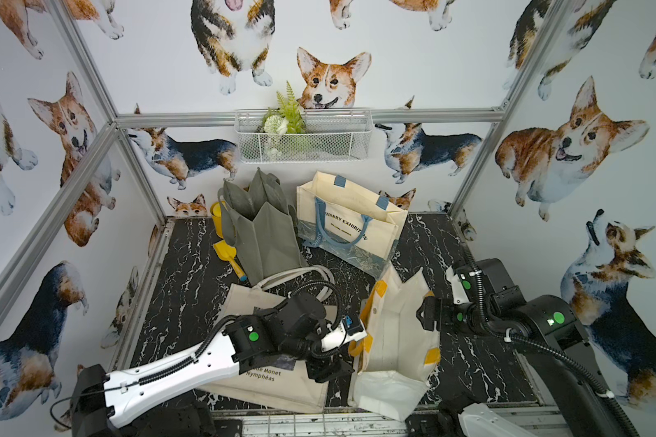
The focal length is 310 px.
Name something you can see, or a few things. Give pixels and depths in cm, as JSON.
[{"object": "artificial green fern plant", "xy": [287, 118], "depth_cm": 83.4}, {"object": "white wire mesh basket", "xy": [329, 135], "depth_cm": 86.0}]
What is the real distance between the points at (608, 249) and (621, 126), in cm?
26.0
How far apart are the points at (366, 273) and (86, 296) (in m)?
0.831
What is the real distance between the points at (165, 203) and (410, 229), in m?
0.967
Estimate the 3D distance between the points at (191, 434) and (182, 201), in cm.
85.4
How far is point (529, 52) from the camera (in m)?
0.830
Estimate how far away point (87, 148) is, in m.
0.829
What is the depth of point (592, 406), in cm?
38.5
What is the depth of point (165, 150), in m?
1.041
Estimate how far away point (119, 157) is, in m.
1.000
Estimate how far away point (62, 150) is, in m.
0.741
